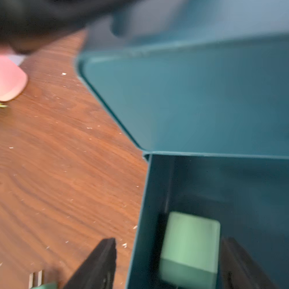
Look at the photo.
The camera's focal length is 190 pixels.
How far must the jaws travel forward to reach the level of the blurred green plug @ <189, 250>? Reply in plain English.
Looking down the gripper's axis, the fingertips are behind the blurred green plug @ <189, 250> by 1.1 inches.

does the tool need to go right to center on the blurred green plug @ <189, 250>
Yes

